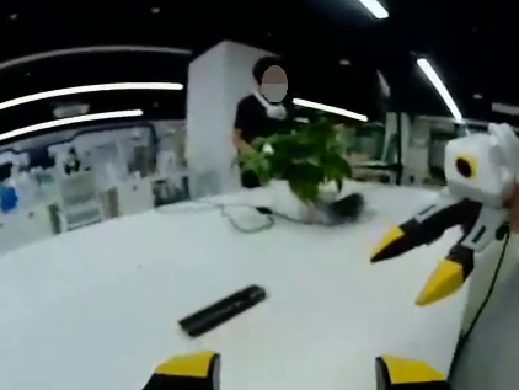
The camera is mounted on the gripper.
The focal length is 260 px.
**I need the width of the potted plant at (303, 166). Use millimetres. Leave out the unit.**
309

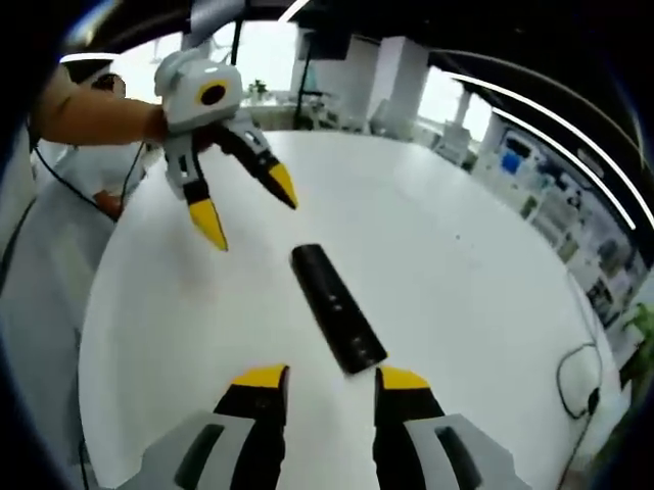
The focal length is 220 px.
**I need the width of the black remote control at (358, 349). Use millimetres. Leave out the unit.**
41

